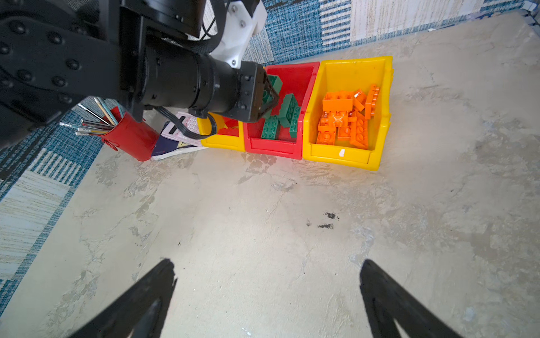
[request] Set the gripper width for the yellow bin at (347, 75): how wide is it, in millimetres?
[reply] I'd estimate 123 millimetres.
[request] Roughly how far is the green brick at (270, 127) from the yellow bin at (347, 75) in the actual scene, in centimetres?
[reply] The distance is about 17.2 centimetres.
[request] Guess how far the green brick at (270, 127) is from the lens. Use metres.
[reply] I'd estimate 0.395 metres.
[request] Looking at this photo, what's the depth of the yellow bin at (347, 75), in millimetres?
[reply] Around 360 millimetres.
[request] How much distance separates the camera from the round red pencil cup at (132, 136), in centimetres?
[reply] 47.9 centimetres, roughly.
